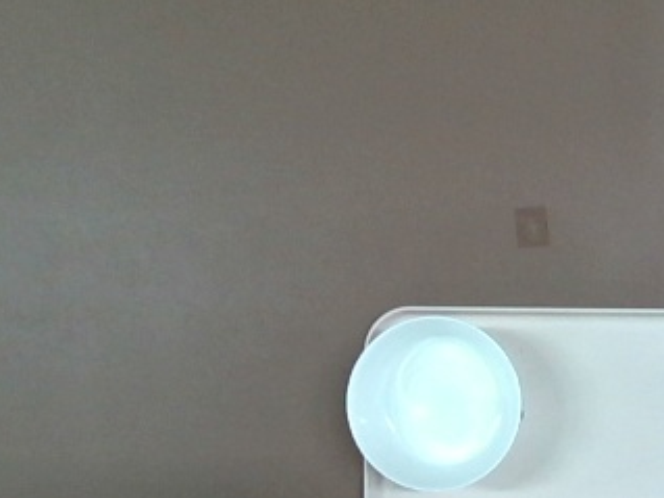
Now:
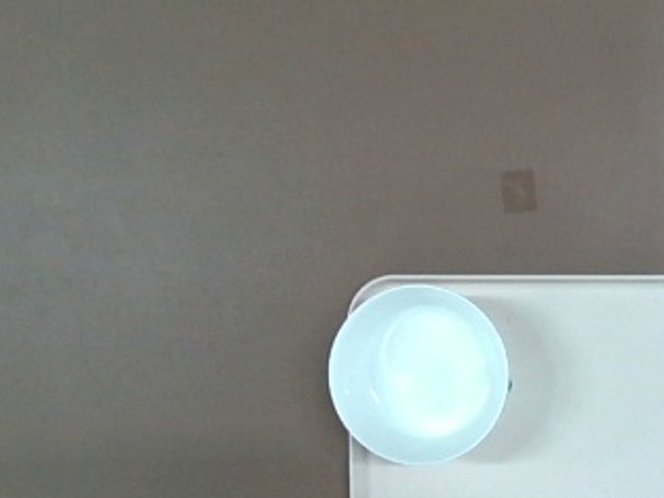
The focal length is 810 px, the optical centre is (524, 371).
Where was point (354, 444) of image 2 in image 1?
[370, 471]
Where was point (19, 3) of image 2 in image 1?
[55, 43]
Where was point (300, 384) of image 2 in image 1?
[318, 412]
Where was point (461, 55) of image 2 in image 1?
[477, 96]
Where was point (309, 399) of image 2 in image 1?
[326, 426]
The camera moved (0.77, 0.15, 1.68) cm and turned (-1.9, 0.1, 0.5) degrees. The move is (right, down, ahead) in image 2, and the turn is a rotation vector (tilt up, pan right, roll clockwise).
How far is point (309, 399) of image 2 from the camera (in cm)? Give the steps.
In image 1: (326, 426)
Lens distortion: small
Without the rotation = (326, 426) rotated by (1.9, -0.1, -0.5) degrees = (325, 401)
Parallax in x = 325 - 309 = 16 px
Pixels from centre = 325 - 524 = -199 px
Depth = (focal length × move right - pixels from centre × move ahead) / parallax = (810 × 0.77 - (-199) × 1.68) / 16 = (623.7 - (-334.32)) / 16 = 958.02 / 16 = 59.9 cm
